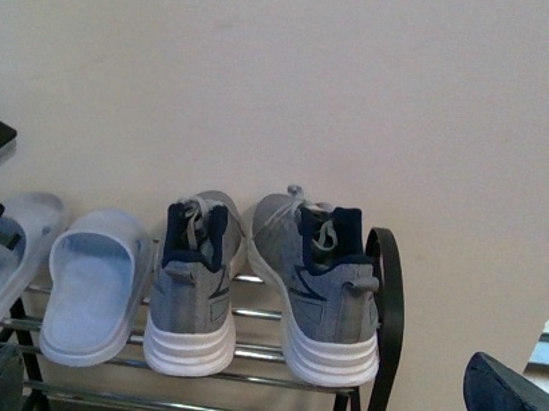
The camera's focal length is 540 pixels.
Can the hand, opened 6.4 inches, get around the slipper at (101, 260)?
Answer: yep
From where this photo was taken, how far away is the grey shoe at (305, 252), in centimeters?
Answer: 44.3 centimeters
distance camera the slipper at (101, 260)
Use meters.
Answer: 0.554 meters
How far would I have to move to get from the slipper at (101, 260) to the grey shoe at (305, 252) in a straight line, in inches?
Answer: 8.7 inches
